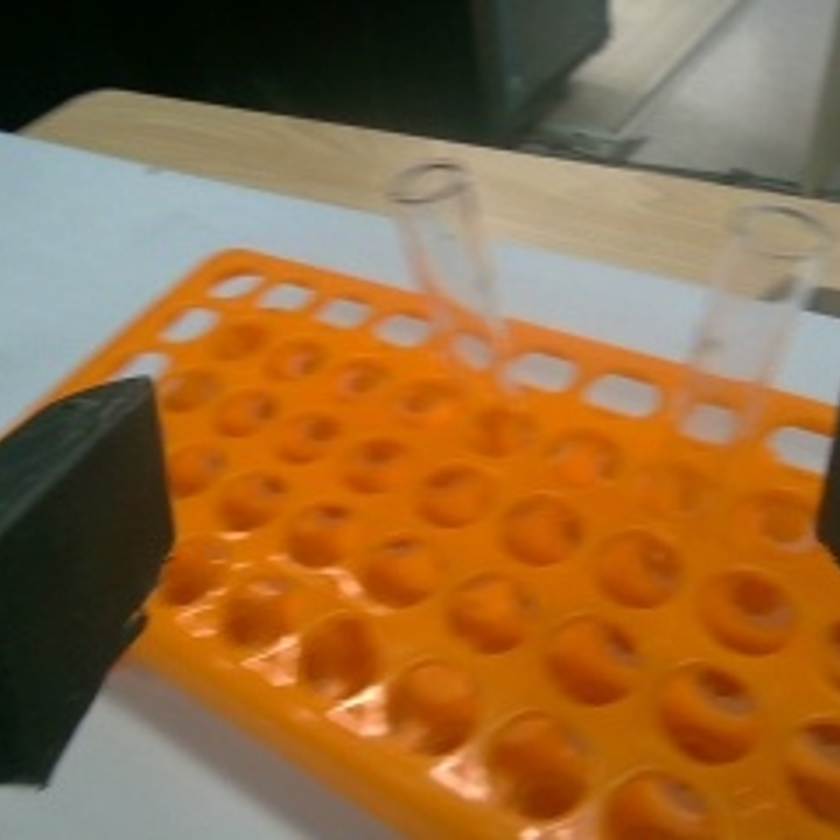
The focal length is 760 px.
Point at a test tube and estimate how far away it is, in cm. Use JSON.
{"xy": [432, 194], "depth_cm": 14.3}
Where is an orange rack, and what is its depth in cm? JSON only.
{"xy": [516, 607], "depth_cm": 15.7}
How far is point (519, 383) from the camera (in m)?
0.201
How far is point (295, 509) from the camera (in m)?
0.183
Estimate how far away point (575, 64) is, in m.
1.809
